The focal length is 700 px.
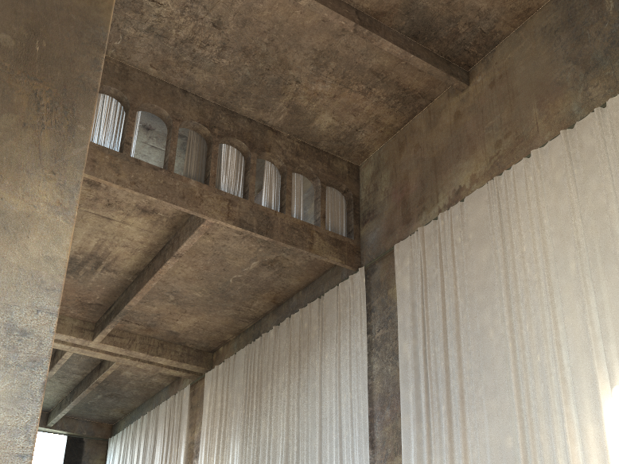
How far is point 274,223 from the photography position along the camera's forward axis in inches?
566

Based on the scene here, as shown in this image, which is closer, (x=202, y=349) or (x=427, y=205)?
(x=427, y=205)

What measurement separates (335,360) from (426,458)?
3723mm

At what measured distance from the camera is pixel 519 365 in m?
10.4

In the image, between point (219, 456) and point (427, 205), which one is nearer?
point (427, 205)

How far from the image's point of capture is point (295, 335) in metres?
16.3

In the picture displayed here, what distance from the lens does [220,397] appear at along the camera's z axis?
1873cm

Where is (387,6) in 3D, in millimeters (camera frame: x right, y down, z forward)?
(1352, -3870, 12970)

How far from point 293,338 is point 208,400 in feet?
15.0

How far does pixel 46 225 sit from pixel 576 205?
8.49 meters

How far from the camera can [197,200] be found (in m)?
13.5

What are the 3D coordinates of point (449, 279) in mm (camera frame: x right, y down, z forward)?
(2434, 833, 12304)

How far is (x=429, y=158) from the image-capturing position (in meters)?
14.4

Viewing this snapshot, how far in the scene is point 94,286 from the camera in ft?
56.2

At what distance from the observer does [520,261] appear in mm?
11015

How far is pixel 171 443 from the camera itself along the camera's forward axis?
2081 centimetres

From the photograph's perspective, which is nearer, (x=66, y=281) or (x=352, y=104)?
(x=352, y=104)

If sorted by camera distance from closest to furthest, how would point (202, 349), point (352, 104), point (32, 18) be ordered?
1. point (32, 18)
2. point (352, 104)
3. point (202, 349)

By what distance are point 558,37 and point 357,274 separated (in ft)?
18.8

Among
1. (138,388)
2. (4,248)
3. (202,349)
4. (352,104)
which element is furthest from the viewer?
(138,388)

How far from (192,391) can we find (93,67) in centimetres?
1762

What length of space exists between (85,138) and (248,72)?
1018 centimetres

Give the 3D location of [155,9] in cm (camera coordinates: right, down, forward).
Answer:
(-273, -390, 1302)
